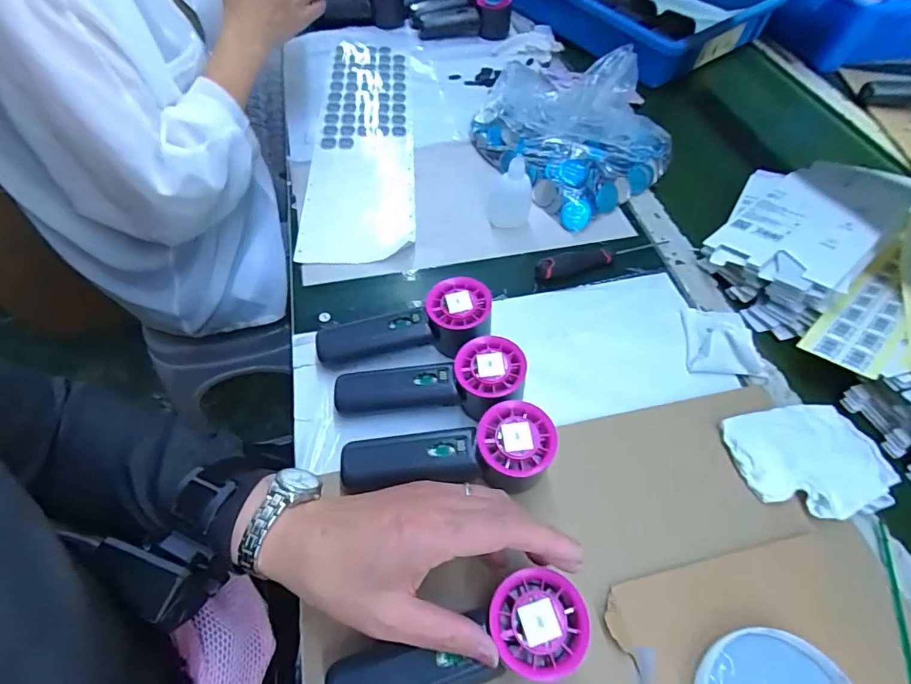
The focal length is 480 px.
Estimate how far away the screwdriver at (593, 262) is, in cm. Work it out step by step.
Edges: (534, 274), (668, 241)
Actual size across the view ≈ 14.9 cm
Size in the image = sqrt((668 - 534)^2 + (274 - 241)^2) = 138 px
Distance from the camera = focal length * actual size / size in the image = 480 * 14.9 / 138 = 51.8 cm
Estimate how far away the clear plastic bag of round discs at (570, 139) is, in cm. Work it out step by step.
Edges: (475, 149), (634, 51)
Actual size across the view ≈ 23.8 cm
Size in the image = sqrt((634 - 475)^2 + (149 - 51)^2) = 187 px
Distance from the camera = focal length * actual size / size in the image = 480 * 23.8 / 187 = 61.1 cm
